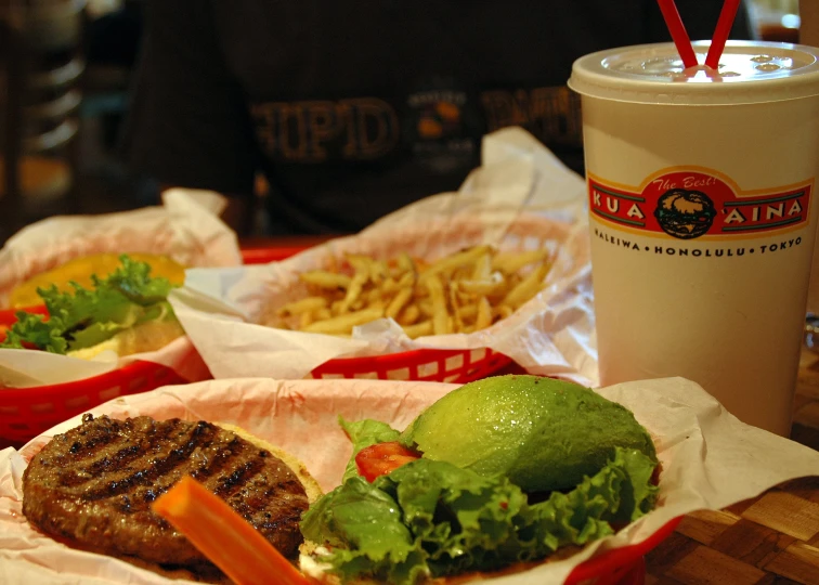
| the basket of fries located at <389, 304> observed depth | 72.0 cm |
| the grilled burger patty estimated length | 11.2 cm |
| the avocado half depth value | 51.1 cm |
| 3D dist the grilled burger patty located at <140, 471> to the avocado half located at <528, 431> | 15.9 cm |
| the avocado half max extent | 9.0 cm |
